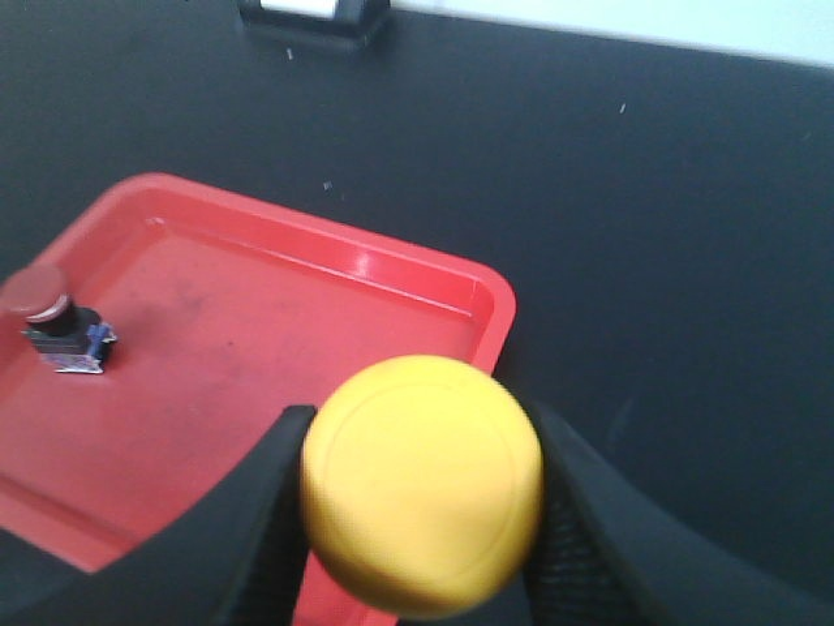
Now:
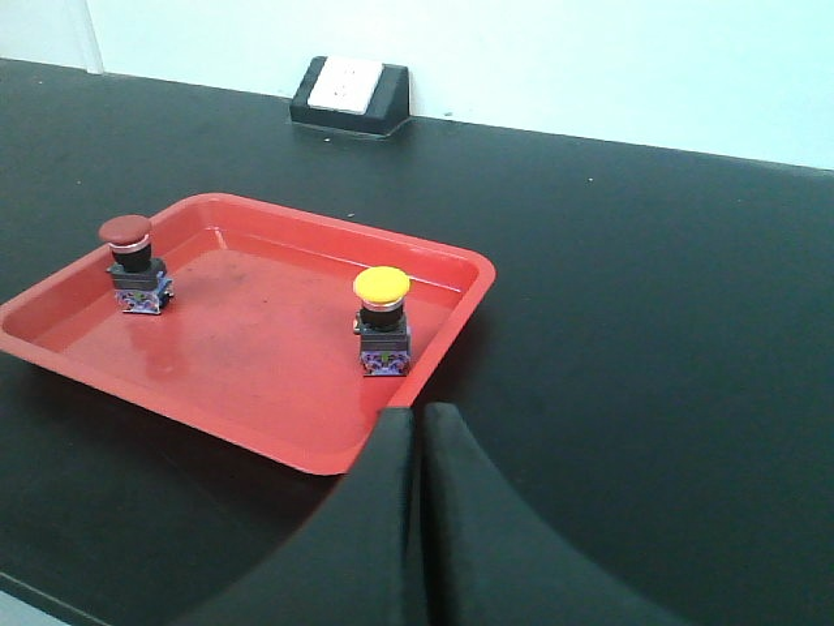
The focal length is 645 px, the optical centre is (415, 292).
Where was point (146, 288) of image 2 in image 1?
[77, 352]
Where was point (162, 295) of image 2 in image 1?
[100, 348]
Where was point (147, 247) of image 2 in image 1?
[68, 308]
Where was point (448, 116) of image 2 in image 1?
[439, 9]
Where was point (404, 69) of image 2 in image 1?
out of view
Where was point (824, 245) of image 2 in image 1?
out of view
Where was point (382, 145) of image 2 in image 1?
[359, 62]
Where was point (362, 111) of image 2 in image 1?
[330, 13]
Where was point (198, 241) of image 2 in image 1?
[140, 244]
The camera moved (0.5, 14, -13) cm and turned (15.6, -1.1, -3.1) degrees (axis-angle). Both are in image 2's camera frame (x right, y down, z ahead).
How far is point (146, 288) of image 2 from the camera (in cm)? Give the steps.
In image 1: (77, 352)
Lens distortion: small
Corrected for the turn = (77, 352) rotated by (-15.6, 1.1, 3.1) degrees = (65, 517)
Parallax in y = 517 - 288 = 229 px
Pixels from centre = 517 - 292 = 225 px
Depth = (focal length · move down - pixels from centre · move ahead) / parallax = (645 · 14 - 225 · (-13)) / 229 = (9030 - (-2925)) / 229 = 11955 / 229 = 52.2 cm
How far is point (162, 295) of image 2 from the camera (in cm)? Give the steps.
In image 1: (100, 348)
Lens distortion: small
Corrected for the turn = (100, 348) rotated by (-15.6, 1.1, 3.1) degrees = (89, 514)
Parallax in y = 514 - 295 = 219 px
Pixels from centre = 514 - 292 = 222 px
Depth = (focal length · move down - pixels from centre · move ahead) / parallax = (645 · 14 - 222 · (-13)) / 219 = (9030 - (-2886)) / 219 = 11916 / 219 = 54.4 cm
